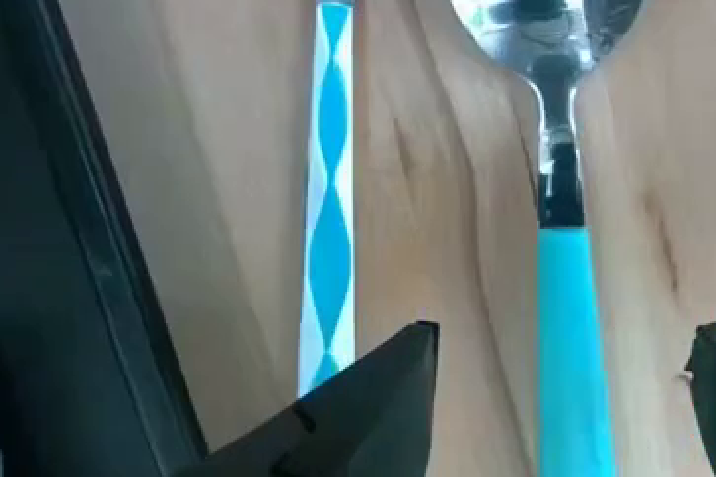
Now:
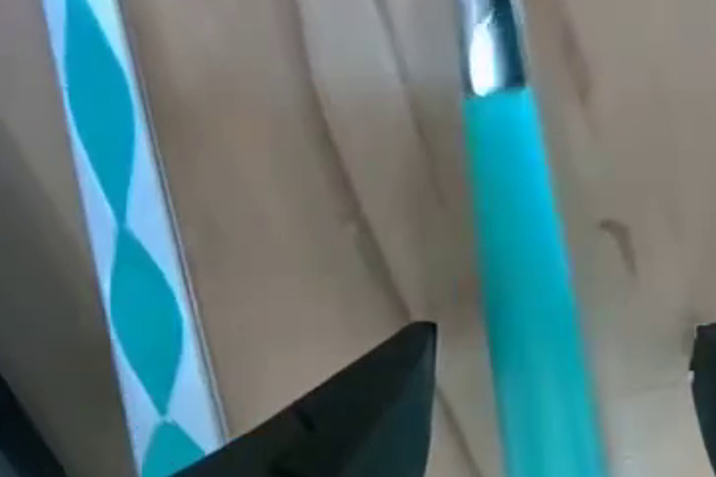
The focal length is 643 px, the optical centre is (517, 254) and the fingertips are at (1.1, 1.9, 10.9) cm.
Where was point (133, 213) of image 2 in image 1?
[336, 344]
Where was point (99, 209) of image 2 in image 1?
[312, 342]
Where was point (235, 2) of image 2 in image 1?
[431, 200]
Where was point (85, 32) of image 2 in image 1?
[332, 217]
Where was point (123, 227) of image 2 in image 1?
[327, 353]
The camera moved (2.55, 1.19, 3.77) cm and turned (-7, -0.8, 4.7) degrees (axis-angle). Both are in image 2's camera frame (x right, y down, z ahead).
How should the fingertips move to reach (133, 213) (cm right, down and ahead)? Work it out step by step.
In image 1: (336, 344)
Lens distortion: small
Corrected for the turn = (336, 344) rotated by (7, 0.8, -4.7) degrees = (352, 279)
Parallax in x = 352 − 133 = 219 px
Pixels from centre = 352 − 517 = -165 px
Depth = (focal length × move right − pixels from centre × move ahead) / parallax = (643 × 2.55 − (-165) × 3.77) / 219 = (1639.65 − (-622.05)) / 219 = 2261.7 / 219 = 10.3 cm
Right of the camera = (x − centre x) × depth / focal length = (133 − 517) × 10.3 / 643 = -6.2 cm
Down from the camera = (y − centre y) × depth / focal length = (213 − 254) × 10.3 / 643 = -0.7 cm
From the fingertips = (right, down, depth) − fingertips = (-6.2, -0.7, 10.3) − (1.1, 1.9, 10.9) = (-7.3, -2.6, -0.6) cm
Between the fingers? no
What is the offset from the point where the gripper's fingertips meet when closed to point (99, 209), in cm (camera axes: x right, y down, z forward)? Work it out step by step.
In image 1: (312, 342)
Lens distortion: small
Corrected for the turn = (312, 342) rotated by (7, 0.8, -4.7) degrees = (329, 279)
Parallax in x = 329 − 99 = 230 px
Pixels from centre = 329 − 517 = -188 px
Depth = (focal length × move right − pixels from centre × move ahead) / parallax = (643 × 2.55 − (-188) × 3.77) / 230 = (1639.65 − (-708.76)) / 230 = 2348.41 / 230 = 10.2 cm
Right of the camera = (x − centre x) × depth / focal length = (99 − 517) × 10.2 / 643 = -6.6 cm
Down from the camera = (y − centre y) × depth / focal length = (209 − 254) × 10.2 / 643 = -0.7 cm
From the fingertips = (right, down, depth) − fingertips = (-6.6, -0.7, 10.2) − (1.1, 1.9, 10.9) = (-7.7, -2.6, -0.7) cm
Between the fingers? no
